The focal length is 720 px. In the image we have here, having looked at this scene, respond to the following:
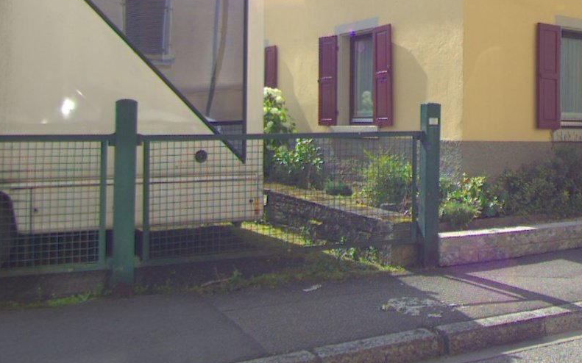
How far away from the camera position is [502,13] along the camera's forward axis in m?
8.92

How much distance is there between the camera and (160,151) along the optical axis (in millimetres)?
7493

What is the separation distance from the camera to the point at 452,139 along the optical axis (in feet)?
28.7

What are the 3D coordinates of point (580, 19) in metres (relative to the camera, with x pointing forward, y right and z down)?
(9.65, 4.10, -2.19)

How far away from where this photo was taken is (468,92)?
343 inches

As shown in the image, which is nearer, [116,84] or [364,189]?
[116,84]

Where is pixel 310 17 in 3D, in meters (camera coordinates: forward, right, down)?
(11.73, 0.31, -2.57)

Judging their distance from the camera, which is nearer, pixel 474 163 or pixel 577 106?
pixel 474 163

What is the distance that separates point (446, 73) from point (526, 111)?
132 centimetres

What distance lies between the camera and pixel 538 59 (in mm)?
9185

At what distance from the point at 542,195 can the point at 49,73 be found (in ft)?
19.0

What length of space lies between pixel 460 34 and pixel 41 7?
4.65 meters

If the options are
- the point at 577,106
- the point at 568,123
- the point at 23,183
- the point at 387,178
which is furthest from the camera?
the point at 577,106

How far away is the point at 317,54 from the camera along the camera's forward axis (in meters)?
11.4

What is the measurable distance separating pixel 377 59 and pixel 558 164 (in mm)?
2860

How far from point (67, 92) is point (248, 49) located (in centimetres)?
178

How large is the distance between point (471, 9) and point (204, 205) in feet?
12.9

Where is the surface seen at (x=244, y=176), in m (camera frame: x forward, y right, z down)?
(7.82, -0.46, -0.05)

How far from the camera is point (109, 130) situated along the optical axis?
630cm

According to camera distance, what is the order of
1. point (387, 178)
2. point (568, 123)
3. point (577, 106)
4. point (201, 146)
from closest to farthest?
point (201, 146) → point (387, 178) → point (568, 123) → point (577, 106)

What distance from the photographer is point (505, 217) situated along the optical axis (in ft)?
27.3

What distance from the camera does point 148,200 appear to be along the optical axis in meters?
7.55

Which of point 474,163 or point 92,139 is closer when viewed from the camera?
point 92,139
